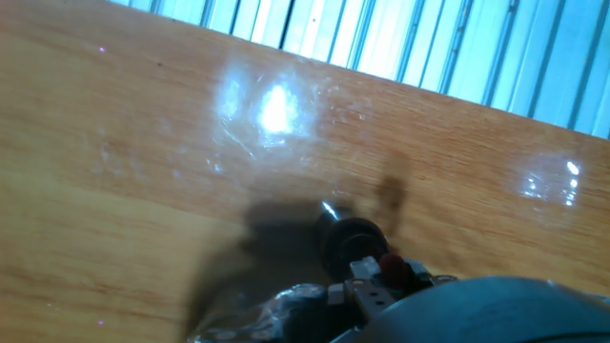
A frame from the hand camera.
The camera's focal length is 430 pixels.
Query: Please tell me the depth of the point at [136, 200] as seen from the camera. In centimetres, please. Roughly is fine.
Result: About 39 centimetres
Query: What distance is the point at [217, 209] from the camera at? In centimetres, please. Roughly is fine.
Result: About 40 centimetres
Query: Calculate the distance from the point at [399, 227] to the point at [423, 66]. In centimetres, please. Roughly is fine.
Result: About 16 centimetres
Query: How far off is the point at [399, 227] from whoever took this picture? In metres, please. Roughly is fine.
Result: About 0.42 metres
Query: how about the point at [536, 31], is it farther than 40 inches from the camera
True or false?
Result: False
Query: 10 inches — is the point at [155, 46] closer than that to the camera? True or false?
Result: False
